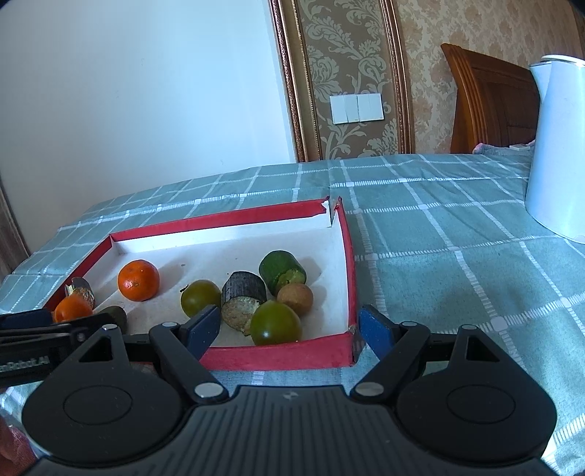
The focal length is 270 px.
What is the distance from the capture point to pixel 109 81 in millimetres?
628

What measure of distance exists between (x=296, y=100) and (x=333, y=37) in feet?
0.787

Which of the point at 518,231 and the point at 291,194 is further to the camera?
the point at 291,194

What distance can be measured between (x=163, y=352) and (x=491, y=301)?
225mm

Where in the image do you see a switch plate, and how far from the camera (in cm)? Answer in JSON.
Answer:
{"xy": [353, 108], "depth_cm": 74.2}

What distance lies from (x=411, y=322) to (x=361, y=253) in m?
0.171

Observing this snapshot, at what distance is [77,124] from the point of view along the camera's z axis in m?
0.661

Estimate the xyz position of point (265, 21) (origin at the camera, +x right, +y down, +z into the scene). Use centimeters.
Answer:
(-7.4, -69.5, 64.1)

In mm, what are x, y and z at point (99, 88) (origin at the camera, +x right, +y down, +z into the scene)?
(-628, -515, 628)

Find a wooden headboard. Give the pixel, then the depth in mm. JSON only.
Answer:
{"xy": [490, 102], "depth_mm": 721}

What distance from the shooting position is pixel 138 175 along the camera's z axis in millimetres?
800

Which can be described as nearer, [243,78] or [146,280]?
[146,280]

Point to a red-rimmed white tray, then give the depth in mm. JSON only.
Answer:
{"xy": [345, 252], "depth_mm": 219}

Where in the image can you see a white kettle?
(555, 146)

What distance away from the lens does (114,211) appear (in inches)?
21.77

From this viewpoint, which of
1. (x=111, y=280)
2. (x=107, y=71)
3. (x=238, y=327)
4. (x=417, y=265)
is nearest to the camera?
(x=238, y=327)

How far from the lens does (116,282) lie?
0.924 ft

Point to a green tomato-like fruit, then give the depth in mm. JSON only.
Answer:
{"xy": [275, 323], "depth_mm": 163}

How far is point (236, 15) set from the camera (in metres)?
0.614

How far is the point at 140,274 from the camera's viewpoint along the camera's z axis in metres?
0.232

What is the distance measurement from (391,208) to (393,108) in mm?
613

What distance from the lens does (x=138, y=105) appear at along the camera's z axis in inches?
27.29
